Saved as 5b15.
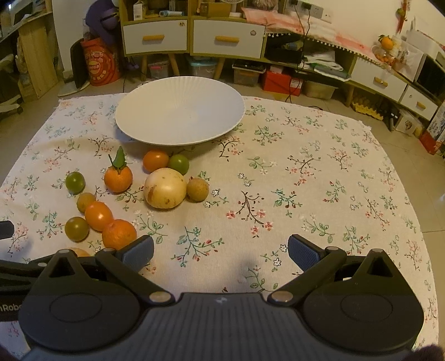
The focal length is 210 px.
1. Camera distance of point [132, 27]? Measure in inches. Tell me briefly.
It's roughly 30.6 in from the lens.
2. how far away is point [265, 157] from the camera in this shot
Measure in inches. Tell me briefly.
Depth: 11.6 in.
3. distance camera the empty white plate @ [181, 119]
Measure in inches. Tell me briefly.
Maybe 13.3 in.
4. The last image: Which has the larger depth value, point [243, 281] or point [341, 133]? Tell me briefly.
Farther: point [341, 133]
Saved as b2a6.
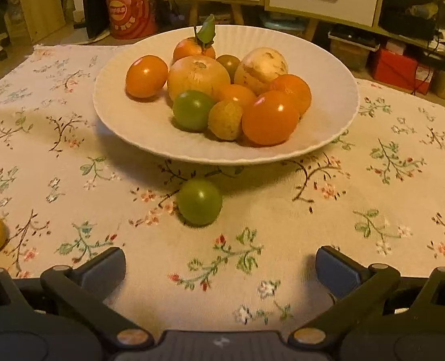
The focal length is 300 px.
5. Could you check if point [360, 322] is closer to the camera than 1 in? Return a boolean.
False
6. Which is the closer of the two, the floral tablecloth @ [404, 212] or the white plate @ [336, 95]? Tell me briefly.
The closer one is the floral tablecloth.
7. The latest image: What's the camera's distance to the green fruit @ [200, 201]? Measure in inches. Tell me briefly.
Roughly 6.6 in from the viewpoint.
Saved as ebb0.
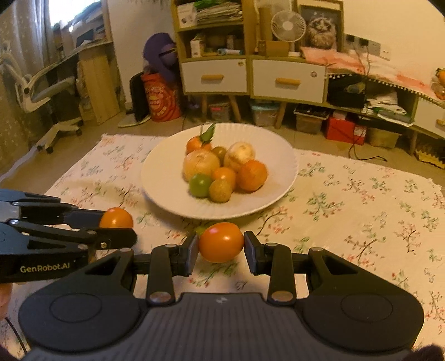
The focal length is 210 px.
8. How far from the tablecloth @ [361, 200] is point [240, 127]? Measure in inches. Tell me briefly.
The distance is about 9.0 in.
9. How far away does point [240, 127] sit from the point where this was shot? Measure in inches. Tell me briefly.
Close to 13.5 in.
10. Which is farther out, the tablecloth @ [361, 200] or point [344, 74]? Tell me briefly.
I think point [344, 74].
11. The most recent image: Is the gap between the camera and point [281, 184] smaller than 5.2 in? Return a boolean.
False
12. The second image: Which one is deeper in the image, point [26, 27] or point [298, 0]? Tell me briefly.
My answer is point [26, 27].
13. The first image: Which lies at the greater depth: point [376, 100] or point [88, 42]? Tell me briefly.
It would be point [376, 100].
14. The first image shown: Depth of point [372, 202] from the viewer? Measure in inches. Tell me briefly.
The camera is 10.4 in from point [372, 202].
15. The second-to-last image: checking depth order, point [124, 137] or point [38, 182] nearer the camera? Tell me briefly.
Should be point [124, 137].
